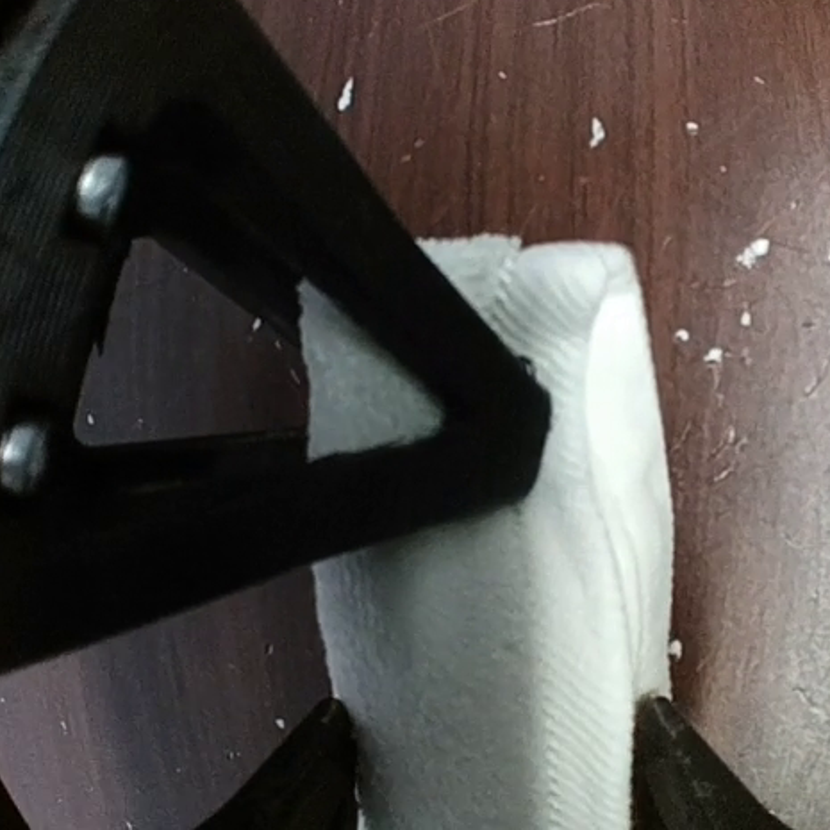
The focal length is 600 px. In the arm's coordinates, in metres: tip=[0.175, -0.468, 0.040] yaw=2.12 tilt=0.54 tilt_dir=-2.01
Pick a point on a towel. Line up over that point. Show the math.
Towel: pixel (497, 641)
Spot straight below the gripper: (492, 731)
Offset right in the image ~ 0.007 m
Offset up in the image ~ 0.024 m
Image right, in the arm's axes = (cos(yaw), sin(yaw)) = (cos(2.12), sin(2.12)) = (-0.522, 0.853)
Image up, in the arm's axes = (-sin(yaw), cos(yaw)) = (-0.853, -0.522)
Move = offset right * image right + offset up * image up = 0.007 * (-0.522, 0.853) + 0.024 * (-0.853, -0.522) = (-0.024, -0.007) m
New position = tip + move = (0.175, -0.468) + (-0.024, -0.007) = (0.151, -0.475) m
Length of the move = sqrt((-0.024)**2 + (-0.007)**2) = 0.025 m
Already lined up (within 0.02 m)? 0.025 >= 0.02, so no
